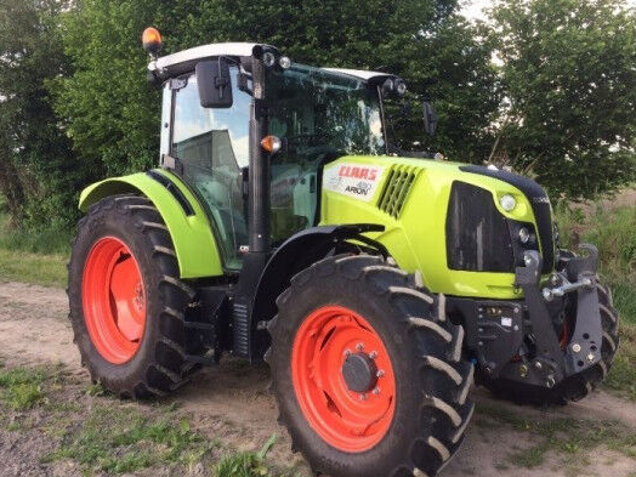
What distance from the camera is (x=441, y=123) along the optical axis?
971 centimetres

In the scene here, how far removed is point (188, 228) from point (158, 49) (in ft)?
3.96

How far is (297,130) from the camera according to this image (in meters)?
4.03

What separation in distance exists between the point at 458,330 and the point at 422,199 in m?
0.84

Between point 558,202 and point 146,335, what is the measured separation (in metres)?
6.89

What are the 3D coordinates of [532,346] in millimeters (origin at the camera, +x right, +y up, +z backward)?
(1121, -566, -3234)

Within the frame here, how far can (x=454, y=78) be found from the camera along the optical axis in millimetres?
10166

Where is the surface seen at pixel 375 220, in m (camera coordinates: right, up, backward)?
(0.33, 0.10, -3.61)

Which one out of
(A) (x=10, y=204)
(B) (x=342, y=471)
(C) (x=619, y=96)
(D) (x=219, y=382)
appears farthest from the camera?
(A) (x=10, y=204)

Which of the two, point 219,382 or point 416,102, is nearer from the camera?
point 219,382

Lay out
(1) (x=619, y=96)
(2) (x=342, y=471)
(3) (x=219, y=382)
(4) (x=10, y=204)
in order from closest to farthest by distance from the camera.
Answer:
(2) (x=342, y=471), (3) (x=219, y=382), (1) (x=619, y=96), (4) (x=10, y=204)

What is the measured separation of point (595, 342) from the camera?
10.7 ft

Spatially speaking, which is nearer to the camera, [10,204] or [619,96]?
[619,96]

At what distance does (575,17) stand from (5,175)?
46.9 ft

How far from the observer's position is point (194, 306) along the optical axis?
13.8ft

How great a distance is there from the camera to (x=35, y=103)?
15087 mm

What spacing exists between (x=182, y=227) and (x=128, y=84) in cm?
656

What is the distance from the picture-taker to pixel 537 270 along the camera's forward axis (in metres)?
3.07

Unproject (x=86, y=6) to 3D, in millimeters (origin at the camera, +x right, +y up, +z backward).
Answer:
(-4270, 4286, -11858)

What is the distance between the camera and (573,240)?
7110 millimetres

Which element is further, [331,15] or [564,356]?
[331,15]

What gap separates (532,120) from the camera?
942 cm

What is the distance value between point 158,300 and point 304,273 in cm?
123
